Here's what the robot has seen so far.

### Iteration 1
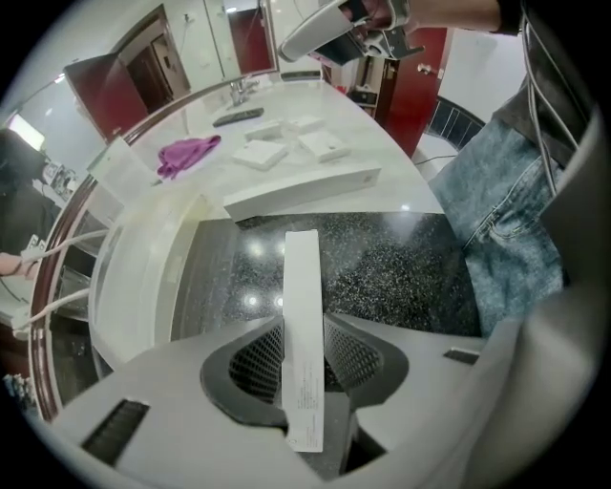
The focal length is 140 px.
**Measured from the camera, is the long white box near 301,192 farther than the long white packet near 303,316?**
Yes.

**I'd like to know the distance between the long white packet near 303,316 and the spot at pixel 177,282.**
0.136 m.

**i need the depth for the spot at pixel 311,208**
0.160 m.


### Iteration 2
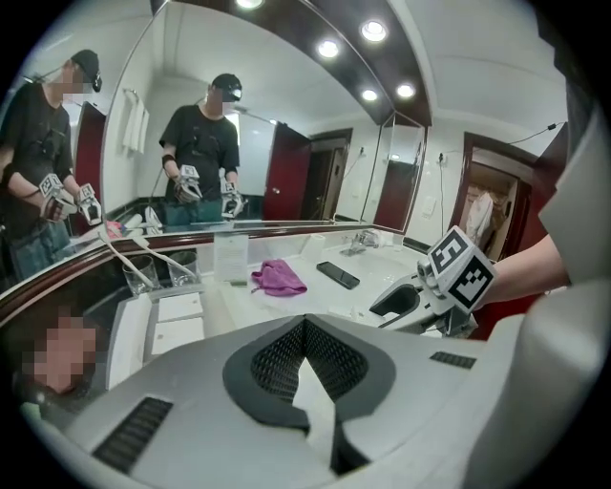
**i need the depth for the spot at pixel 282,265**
0.463 m.

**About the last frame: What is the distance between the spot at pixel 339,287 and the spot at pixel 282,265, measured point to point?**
0.207 m.

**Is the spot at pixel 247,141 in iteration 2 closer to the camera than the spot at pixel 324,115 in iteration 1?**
No.

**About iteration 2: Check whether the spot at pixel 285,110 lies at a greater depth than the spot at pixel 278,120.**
No.

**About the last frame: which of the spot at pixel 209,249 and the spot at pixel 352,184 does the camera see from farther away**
The spot at pixel 352,184.

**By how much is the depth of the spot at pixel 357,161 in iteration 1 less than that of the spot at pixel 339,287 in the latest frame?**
0.272 m.

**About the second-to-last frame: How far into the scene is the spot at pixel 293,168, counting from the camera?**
0.198 m.

